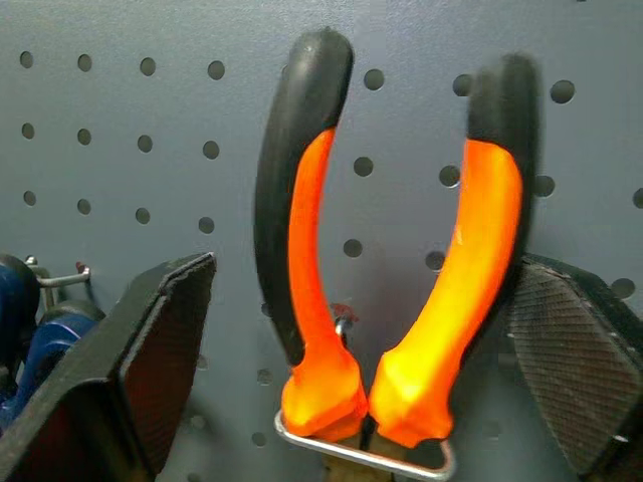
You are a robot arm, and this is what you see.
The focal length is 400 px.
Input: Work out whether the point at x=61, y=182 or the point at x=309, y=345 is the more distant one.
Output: My answer is the point at x=61, y=182.
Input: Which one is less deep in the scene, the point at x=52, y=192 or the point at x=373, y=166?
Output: The point at x=373, y=166 is nearer the lens.
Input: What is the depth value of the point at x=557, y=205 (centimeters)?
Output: Close to 11.8 centimetres.
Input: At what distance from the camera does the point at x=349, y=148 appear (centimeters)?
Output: The depth is 12.8 centimetres.
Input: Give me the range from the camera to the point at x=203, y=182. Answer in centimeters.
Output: Roughly 14.0 centimetres from the viewpoint.
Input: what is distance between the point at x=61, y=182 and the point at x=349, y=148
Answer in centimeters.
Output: 11.4 centimetres
